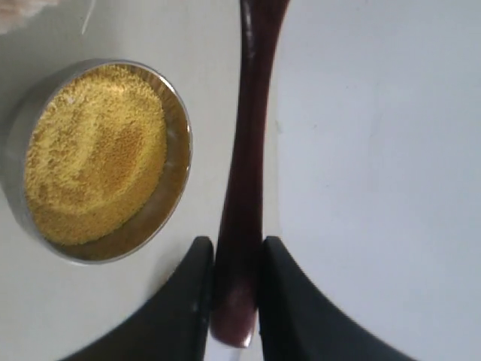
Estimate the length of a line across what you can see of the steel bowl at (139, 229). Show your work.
Real span ≈ 13.1 cm
Opposite edges: (38, 239), (157, 72)
Span in the image = √((157 - 38)² + (239 - 72)²) = 205 px
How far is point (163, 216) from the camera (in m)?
0.300
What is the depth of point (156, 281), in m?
0.405
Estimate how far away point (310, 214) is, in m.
0.607
